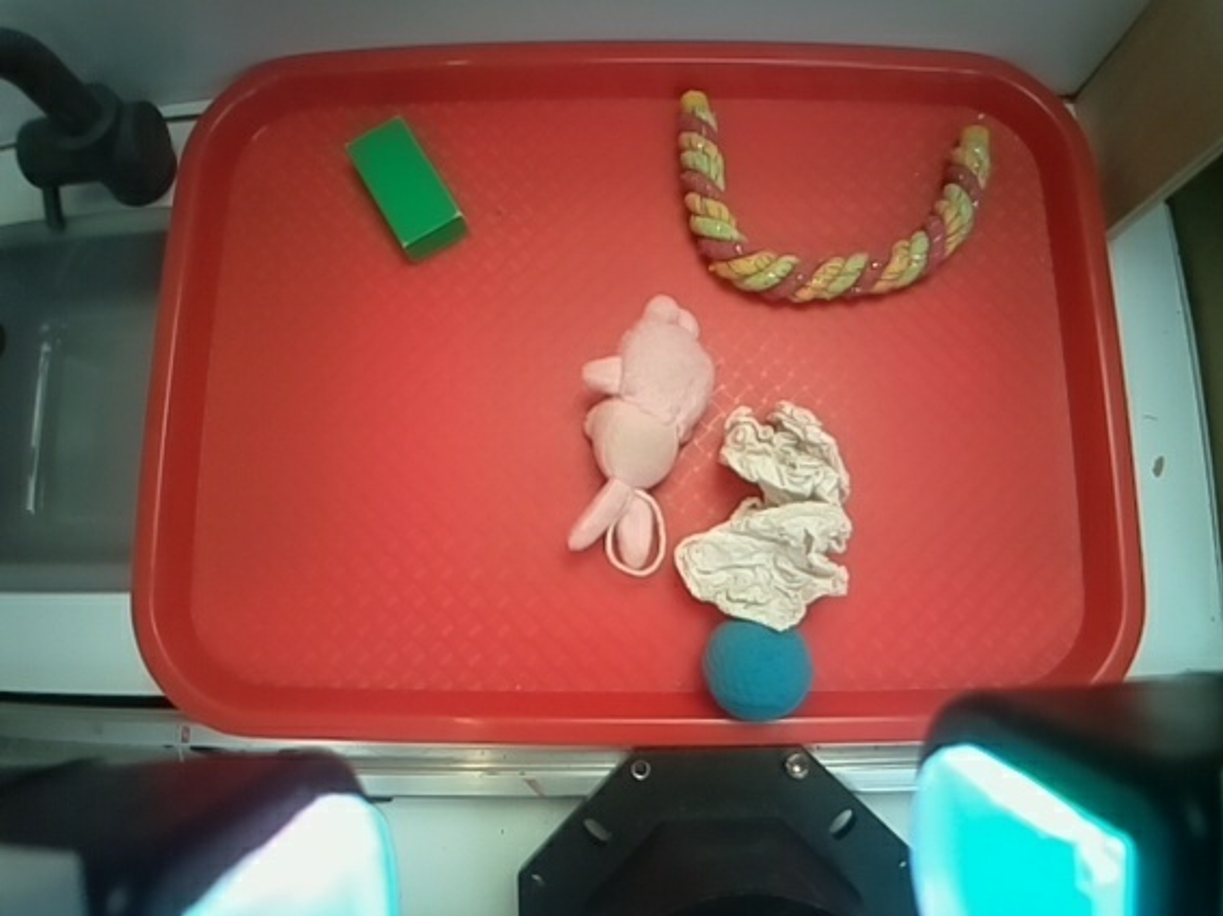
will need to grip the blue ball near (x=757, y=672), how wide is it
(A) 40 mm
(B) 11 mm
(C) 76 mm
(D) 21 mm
A
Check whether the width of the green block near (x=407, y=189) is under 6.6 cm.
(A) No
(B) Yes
B
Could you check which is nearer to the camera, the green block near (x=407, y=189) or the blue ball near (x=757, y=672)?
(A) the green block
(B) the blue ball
B
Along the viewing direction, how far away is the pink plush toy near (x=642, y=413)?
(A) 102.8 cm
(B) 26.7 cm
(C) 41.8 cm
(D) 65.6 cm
B
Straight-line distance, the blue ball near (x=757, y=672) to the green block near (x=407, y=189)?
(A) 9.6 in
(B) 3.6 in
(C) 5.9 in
A
